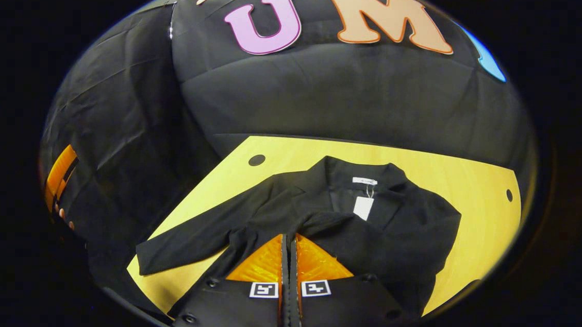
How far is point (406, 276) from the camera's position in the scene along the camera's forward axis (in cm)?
14.7

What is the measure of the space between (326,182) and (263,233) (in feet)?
0.60

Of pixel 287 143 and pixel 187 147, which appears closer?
pixel 287 143

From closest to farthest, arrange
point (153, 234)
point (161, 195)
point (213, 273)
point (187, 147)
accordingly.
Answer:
1. point (213, 273)
2. point (153, 234)
3. point (161, 195)
4. point (187, 147)

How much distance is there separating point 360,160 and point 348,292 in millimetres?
407

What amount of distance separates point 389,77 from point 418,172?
29.6 cm

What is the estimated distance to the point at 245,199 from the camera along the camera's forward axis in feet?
1.26

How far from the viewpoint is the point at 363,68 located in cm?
37.8

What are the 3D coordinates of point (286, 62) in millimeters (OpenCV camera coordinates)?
(-10, -371, 459)

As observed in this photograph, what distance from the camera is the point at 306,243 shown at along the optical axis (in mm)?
119

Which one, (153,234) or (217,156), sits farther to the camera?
(217,156)

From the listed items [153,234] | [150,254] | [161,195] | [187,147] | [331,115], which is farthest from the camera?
[187,147]

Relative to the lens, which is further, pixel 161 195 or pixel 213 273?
pixel 161 195

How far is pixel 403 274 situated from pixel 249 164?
0.50 metres

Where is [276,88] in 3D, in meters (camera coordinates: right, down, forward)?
(-0.048, -0.296, 0.539)

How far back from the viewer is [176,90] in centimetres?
68.8

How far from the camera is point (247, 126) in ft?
2.34

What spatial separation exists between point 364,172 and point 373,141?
204 millimetres

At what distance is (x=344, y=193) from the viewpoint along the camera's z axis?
34.9 cm

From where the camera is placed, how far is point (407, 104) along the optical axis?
0.38m

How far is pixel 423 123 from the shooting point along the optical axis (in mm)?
380

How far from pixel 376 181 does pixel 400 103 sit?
0.28m

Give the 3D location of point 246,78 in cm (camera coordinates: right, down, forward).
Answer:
(-15.8, -36.4, 54.7)
